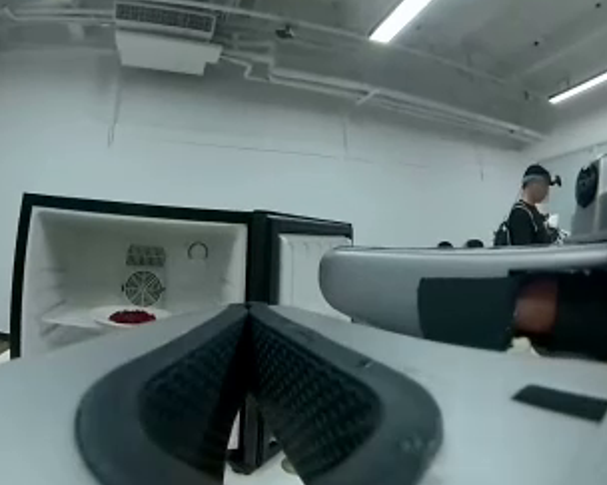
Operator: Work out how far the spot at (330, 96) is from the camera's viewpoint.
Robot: 3.30 m.
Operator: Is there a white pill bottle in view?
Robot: No.
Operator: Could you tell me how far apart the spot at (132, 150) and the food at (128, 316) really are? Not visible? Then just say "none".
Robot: 2.56 m.
